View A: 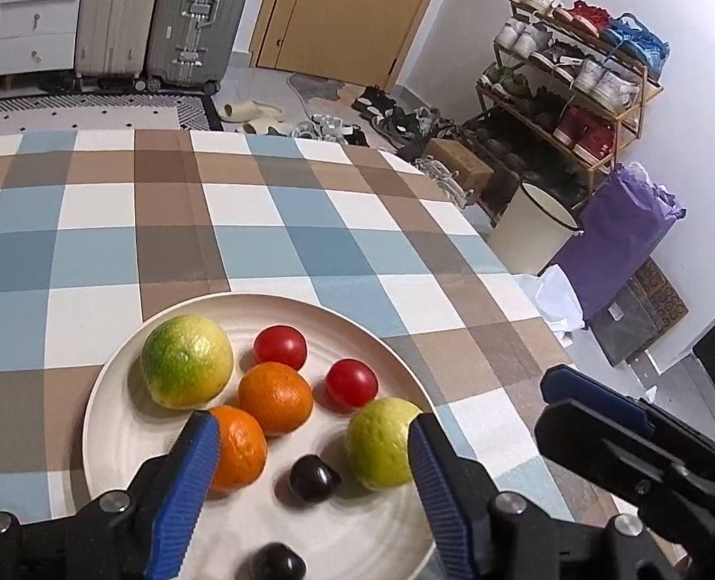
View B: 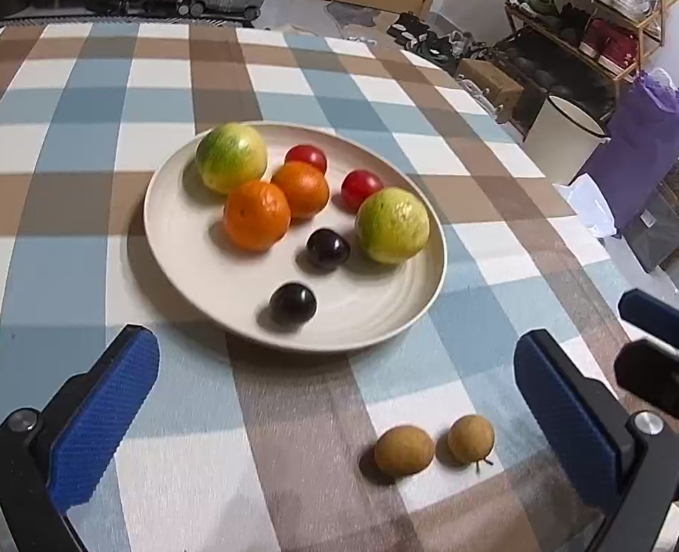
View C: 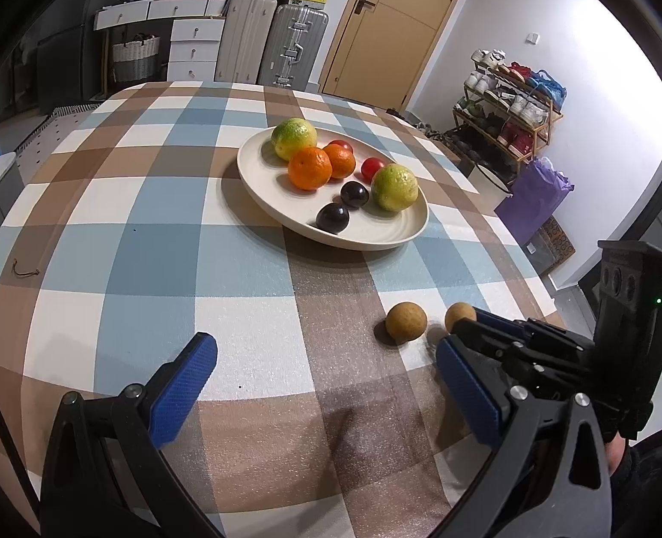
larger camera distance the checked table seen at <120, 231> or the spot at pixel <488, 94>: the spot at pixel <488, 94>
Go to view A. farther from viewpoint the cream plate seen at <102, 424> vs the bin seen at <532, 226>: the bin
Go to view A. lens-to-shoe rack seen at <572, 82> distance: 1210 millimeters
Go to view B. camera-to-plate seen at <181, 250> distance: 245 millimeters
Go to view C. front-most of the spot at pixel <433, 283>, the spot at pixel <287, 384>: the spot at pixel <287, 384>
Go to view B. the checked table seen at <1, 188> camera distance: 230 millimeters
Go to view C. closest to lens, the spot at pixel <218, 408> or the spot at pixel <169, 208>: the spot at pixel <218, 408>
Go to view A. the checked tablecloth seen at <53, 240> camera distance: 254 millimeters
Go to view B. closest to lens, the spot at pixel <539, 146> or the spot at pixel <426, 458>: the spot at pixel <426, 458>
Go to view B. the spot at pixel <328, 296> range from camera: 262 millimeters
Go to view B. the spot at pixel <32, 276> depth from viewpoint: 205 millimeters
